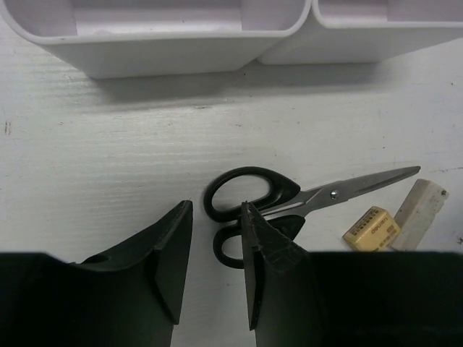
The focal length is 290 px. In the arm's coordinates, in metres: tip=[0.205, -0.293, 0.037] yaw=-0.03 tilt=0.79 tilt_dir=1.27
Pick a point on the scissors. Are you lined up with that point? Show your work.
Scissors: pixel (285, 207)
Spot straight below the gripper: (207, 199)
Offset right in the picture ≈ 0.050 m
Offset up in the picture ≈ -0.007 m
Picture right, in the arm's axes = (cos(yaw), sin(yaw)) = (cos(-0.03), sin(-0.03)) = (1.000, -0.030)
Picture up, in the arm's axes = (-sin(yaw), cos(yaw)) = (0.030, 1.000)
Move = offset right × picture right + offset up × picture up = 0.050 × (1.000, -0.030) + (-0.007) × (0.030, 1.000) = (0.050, -0.009) m
New position = tip + move = (0.205, -0.293) + (0.050, -0.009) = (0.255, -0.302) m
Distance to move = √(0.050² + (-0.009)²) = 0.051 m
Lined up (within 0.02 m)? 0.051 ≥ 0.02, so no
